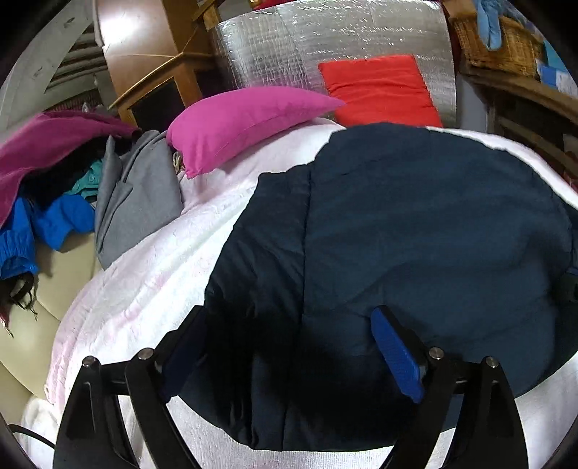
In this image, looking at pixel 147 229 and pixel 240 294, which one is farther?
pixel 147 229

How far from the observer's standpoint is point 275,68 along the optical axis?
69.6 centimetres

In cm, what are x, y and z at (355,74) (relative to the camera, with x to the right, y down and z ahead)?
(24.4, -64.0, 60.7)

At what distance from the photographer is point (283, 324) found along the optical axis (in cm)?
13.1

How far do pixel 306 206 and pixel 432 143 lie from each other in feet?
0.533

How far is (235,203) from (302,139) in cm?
23.7

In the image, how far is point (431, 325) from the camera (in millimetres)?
102

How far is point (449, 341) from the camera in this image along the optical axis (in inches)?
3.58

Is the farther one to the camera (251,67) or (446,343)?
(251,67)

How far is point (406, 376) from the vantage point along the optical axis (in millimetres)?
67

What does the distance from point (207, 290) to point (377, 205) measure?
0.154m

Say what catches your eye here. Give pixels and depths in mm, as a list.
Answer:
- white bedspread (152, 274): 310 mm

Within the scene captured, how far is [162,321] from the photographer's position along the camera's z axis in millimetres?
230

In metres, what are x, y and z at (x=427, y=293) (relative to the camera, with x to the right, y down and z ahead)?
(0.084, 0.028, 0.114)

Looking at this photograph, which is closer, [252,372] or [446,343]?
[446,343]

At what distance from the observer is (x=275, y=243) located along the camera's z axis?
0.610ft

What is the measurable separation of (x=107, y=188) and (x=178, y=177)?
0.698 ft

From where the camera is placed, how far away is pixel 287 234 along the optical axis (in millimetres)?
190
